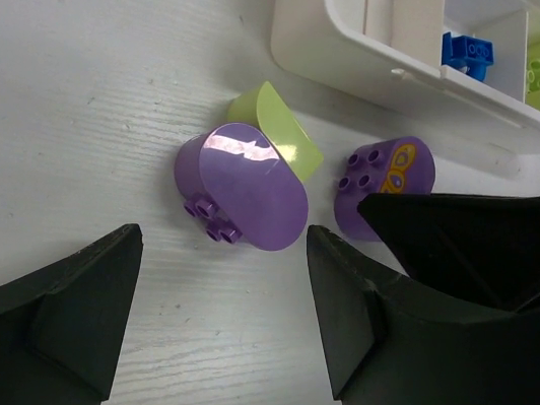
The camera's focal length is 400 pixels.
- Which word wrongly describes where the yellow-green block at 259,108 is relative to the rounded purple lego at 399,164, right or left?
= right
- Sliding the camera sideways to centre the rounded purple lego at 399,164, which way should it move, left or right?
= right
